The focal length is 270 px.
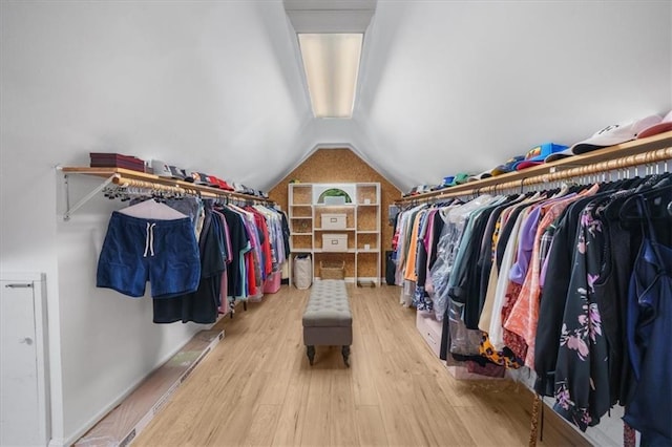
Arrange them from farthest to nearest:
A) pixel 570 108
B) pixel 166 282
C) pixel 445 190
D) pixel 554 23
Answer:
pixel 445 190 → pixel 166 282 → pixel 570 108 → pixel 554 23

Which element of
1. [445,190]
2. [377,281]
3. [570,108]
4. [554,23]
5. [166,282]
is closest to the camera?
[554,23]

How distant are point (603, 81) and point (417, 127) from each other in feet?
4.87

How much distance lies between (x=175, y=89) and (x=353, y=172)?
395 cm

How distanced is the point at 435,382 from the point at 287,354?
4.18ft

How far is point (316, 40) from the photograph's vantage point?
1980mm

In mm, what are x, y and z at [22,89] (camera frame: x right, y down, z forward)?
(-1329, -567, 1124)

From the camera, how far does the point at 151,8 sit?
3.81 ft

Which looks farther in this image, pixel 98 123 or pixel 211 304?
pixel 211 304

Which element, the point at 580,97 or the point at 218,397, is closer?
the point at 580,97

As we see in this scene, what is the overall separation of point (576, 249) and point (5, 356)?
267 cm

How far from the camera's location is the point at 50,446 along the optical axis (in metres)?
1.41

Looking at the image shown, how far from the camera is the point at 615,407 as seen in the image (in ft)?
4.44

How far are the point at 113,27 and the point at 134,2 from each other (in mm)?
138

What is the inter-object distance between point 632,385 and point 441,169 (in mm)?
2440

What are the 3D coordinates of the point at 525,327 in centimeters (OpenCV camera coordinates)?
(74, 41, 103)

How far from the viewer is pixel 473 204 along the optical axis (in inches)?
75.2

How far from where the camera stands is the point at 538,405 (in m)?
1.15

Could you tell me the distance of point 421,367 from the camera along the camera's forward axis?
7.25 ft

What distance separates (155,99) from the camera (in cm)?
155

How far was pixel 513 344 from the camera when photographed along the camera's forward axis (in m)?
1.12

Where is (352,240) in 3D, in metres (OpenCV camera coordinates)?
(0.32, 0.34, 5.26)

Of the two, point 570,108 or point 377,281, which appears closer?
point 570,108
